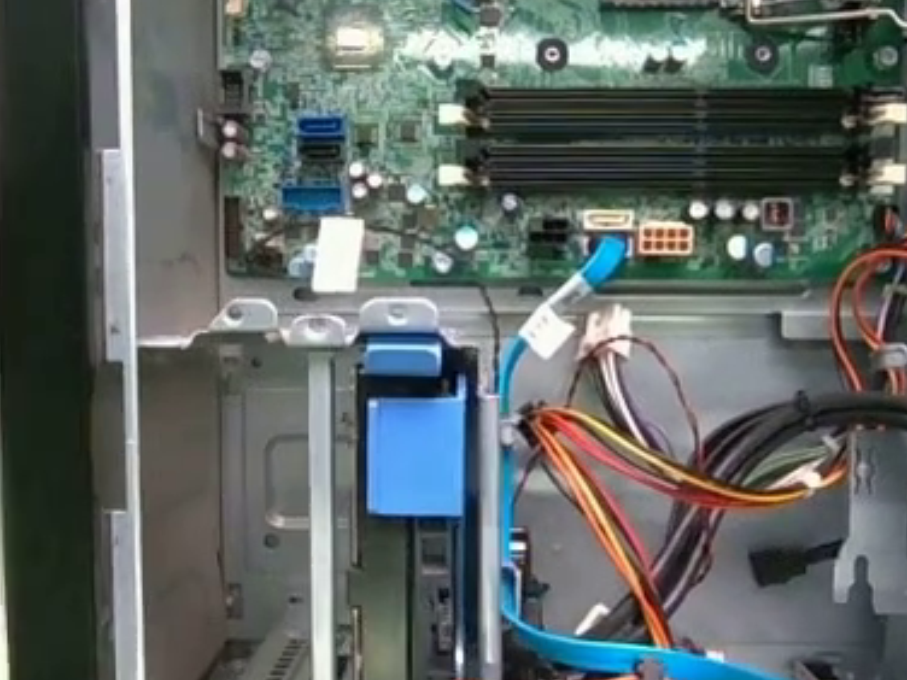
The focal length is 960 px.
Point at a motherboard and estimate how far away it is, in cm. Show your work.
Location: (495, 54)
Opposite edges: (223, 40), (903, 40)
Span in pixels = 903 − 223 = 680 px
True span ≈ 24.3 cm
Distance = focal length × true span ÷ span in pixels = 960 × 24.3 ÷ 680 = 34.3 cm
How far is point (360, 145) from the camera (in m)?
0.34
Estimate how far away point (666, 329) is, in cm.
35.6
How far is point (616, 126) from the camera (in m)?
0.34
